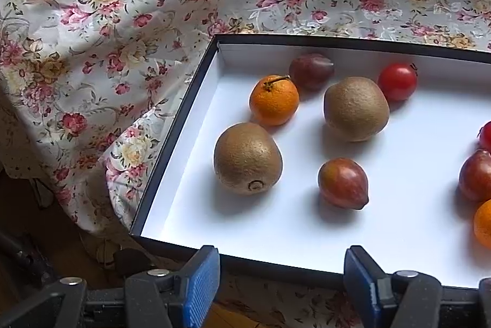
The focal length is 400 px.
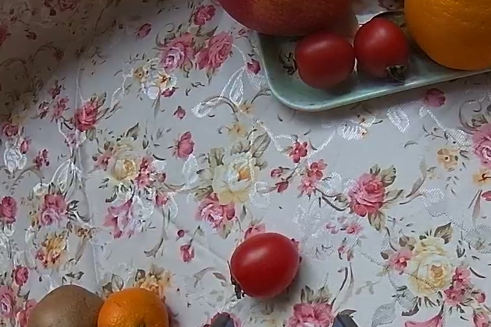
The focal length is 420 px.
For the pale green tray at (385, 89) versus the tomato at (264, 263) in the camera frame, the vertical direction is up.
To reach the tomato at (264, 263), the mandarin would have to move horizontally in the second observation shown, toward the right.
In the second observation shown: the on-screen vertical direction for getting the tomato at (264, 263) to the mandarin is down
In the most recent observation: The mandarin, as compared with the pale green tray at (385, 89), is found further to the left in the image.
